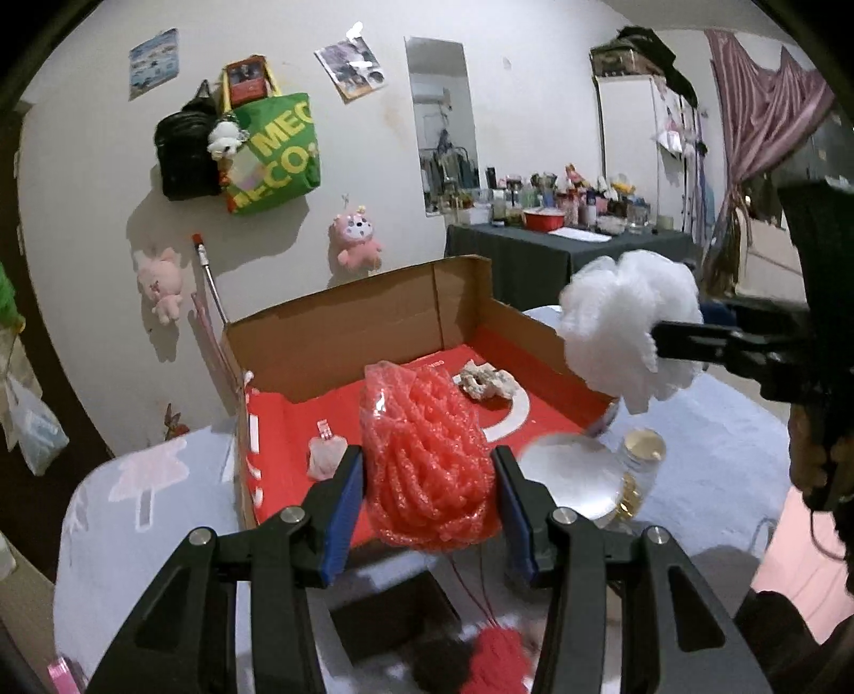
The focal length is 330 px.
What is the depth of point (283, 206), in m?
1.002
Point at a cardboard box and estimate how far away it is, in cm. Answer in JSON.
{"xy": [303, 348], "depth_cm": 39.6}
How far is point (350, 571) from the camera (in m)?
0.224
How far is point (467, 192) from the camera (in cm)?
129.7
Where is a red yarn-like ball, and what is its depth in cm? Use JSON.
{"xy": [428, 466], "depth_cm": 10.1}
